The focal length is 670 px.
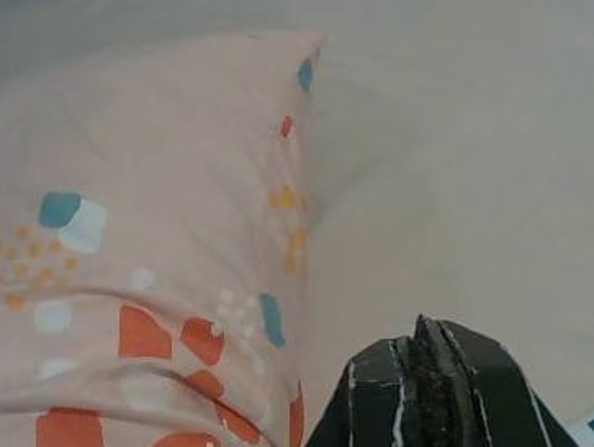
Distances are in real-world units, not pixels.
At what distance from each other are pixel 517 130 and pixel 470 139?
4.2 centimetres

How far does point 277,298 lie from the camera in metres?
0.378

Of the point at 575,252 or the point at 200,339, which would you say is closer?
the point at 200,339

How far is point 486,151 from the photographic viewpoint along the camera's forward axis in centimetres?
55.8

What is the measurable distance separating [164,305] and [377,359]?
238 millimetres

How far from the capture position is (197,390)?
0.294 m

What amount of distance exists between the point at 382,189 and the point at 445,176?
0.053 m

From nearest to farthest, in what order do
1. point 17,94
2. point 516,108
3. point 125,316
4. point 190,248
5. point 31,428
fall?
point 31,428
point 125,316
point 190,248
point 17,94
point 516,108

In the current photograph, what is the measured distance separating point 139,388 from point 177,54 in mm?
269

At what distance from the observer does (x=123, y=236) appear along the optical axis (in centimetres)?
33.3

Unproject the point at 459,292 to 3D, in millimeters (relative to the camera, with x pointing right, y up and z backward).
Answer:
(114, -49, -462)

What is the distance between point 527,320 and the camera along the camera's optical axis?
1.426ft

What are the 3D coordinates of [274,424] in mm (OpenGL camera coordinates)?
(-11, -99, -322)

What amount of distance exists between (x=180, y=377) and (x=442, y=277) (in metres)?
0.241

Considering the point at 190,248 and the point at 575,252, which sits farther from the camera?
the point at 575,252

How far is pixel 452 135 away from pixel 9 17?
63.9cm

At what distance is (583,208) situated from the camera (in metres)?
0.495

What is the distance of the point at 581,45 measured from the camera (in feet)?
2.120

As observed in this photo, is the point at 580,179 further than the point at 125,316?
Yes

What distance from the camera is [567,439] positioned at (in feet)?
0.224

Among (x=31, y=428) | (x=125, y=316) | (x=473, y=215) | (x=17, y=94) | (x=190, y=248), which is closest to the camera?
(x=31, y=428)

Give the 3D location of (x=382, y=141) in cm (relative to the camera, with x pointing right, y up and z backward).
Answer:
(7.5, 7.0, -59.0)

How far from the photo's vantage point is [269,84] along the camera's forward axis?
0.483m
